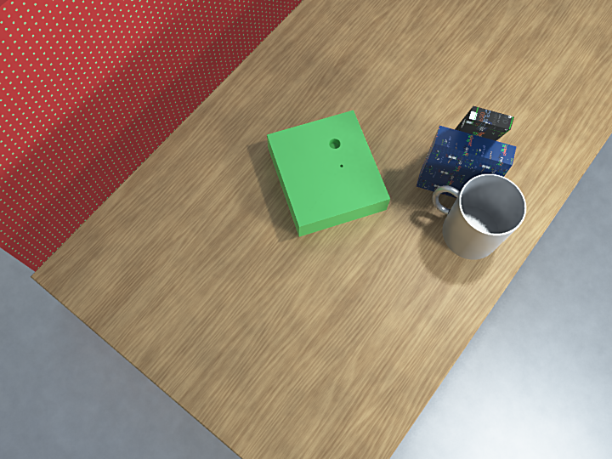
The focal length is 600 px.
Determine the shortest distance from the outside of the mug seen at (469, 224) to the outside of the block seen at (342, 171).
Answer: Approx. 68mm.
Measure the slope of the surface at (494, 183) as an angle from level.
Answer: Approx. 90 degrees.
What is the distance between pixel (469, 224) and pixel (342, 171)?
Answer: Approx. 231mm.
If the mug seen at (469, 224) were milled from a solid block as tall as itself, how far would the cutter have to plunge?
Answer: Approx. 119mm.
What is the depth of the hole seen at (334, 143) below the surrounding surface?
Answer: Approx. 15mm.
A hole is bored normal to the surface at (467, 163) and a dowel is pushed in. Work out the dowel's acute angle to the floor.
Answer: Approx. 0 degrees.
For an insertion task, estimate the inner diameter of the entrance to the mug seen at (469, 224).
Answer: Approx. 96mm.
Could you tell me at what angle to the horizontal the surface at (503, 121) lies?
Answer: Approx. 20 degrees.
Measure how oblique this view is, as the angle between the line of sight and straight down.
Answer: Approx. 21 degrees.
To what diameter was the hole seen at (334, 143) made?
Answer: Approx. 20mm.
